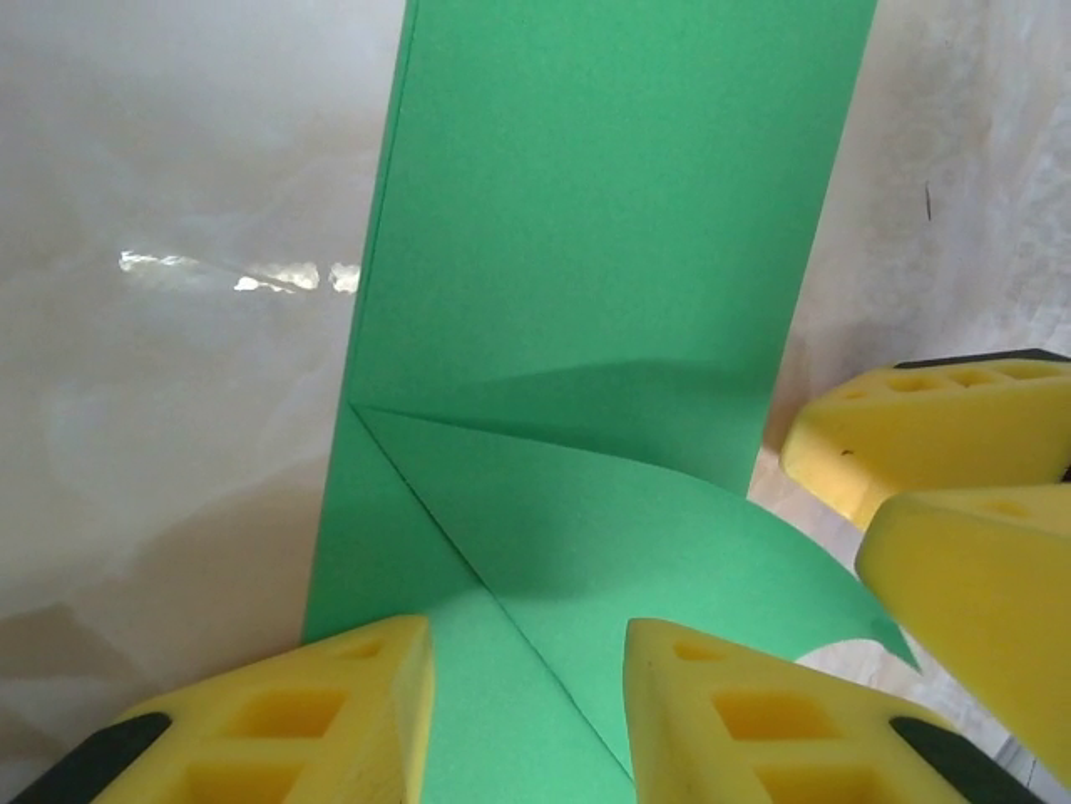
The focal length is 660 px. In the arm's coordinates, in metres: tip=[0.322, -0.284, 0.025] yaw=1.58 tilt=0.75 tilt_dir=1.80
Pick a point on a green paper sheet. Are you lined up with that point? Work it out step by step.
Green paper sheet: at (604, 171)
Going straight down, the gripper lands at: (486, 616)
Gap right in the picture ≈ 0.022 m
Gap up in the picture ≈ 0.066 m
Picture right, in the arm's axes = (cos(yaw), sin(yaw)) = (cos(1.58), sin(1.58)) = (-0.009, 1.000)
Picture up, in the arm's axes = (-sin(yaw), cos(yaw)) = (-1.000, -0.009)
Move = gap right * picture right + gap up * picture up = 0.022 * (-0.009, 1.000) + 0.066 * (-1.000, -0.009) = (-0.066, 0.021) m
Goal = tip + move = (0.322, -0.284) + (-0.066, 0.021) = (0.256, -0.263) m
Length of the move = sqrt((-0.066)^2 + 0.021^2) = 0.069 m
Lined up (within 0.02 m)? 0.069 >= 0.02, so no
